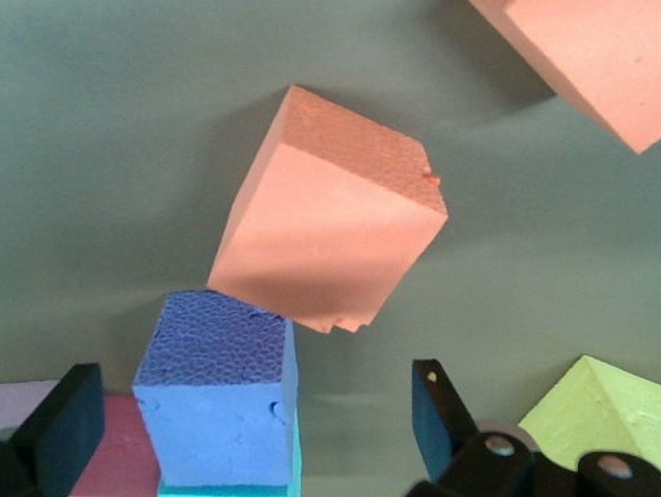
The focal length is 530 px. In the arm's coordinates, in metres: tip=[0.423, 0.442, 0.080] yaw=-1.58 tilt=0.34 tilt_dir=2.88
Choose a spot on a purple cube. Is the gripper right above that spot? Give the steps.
Purple cube: at (221, 386)
Going straight down, the gripper lands at: (269, 312)
Offset right in the picture ≈ -0.020 m
Offset up in the picture ≈ -0.035 m
Picture right, in the arm's axes = (cos(yaw), sin(yaw)) = (cos(-1.58), sin(-1.58)) = (-0.009, -1.000)
Picture up, in the arm's axes = (-sin(yaw), cos(yaw)) = (1.000, -0.009)
Move = offset right × picture right + offset up × picture up = -0.020 × (-0.009, -1.000) + (-0.035) × (1.000, -0.009) = (-0.035, 0.020) m
Goal = tip + move = (0.423, 0.442) + (-0.035, 0.020) = (0.388, 0.462) m
Distance to move = √((-0.035)² + 0.020²) = 0.040 m
Lined up (within 0.02 m)? 0.040 ≥ 0.02, so no
